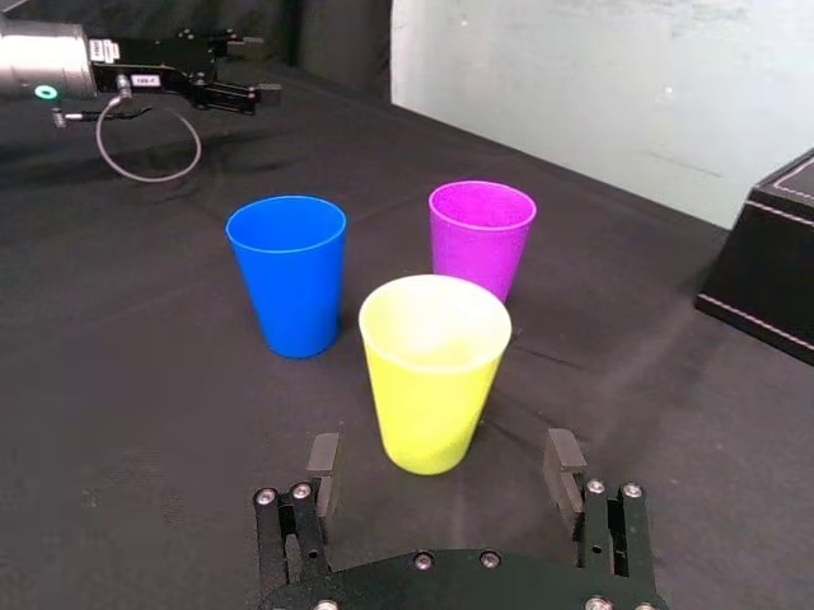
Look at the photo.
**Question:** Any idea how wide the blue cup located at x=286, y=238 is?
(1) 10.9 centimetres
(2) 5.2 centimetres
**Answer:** (2) 5.2 centimetres

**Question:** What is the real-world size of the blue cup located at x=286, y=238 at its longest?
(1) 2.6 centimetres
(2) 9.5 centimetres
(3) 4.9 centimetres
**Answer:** (2) 9.5 centimetres

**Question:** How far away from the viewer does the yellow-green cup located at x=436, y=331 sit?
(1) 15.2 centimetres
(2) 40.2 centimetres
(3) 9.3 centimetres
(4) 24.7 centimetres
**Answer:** (4) 24.7 centimetres

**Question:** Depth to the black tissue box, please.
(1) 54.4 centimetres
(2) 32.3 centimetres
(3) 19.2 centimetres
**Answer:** (2) 32.3 centimetres

